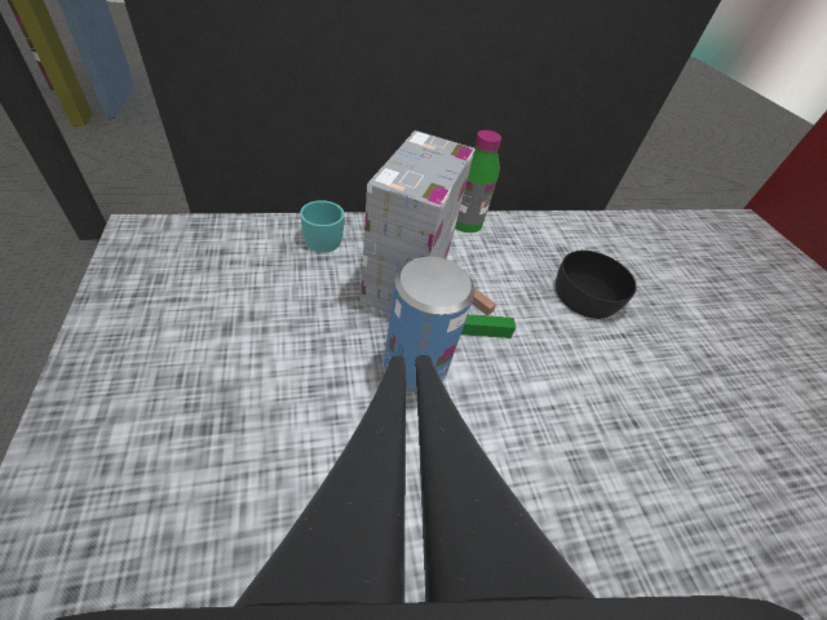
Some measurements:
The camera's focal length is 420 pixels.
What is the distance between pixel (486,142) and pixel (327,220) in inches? 9
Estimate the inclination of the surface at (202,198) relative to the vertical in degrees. 0
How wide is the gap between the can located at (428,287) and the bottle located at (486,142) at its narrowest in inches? 8
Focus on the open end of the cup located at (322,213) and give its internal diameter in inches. 2
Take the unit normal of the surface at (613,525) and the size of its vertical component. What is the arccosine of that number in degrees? 0
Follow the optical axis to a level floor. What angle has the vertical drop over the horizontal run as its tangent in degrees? 47
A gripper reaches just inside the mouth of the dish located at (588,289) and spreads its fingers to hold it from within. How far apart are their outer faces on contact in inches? 3
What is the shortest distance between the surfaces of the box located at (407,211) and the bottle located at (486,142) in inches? 3
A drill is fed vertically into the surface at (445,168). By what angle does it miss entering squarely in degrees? 0
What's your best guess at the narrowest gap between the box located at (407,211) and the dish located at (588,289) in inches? 5
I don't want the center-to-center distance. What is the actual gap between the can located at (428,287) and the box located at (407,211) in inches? 1
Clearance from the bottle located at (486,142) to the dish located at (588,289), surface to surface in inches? 5
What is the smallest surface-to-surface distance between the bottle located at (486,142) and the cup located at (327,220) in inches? 6
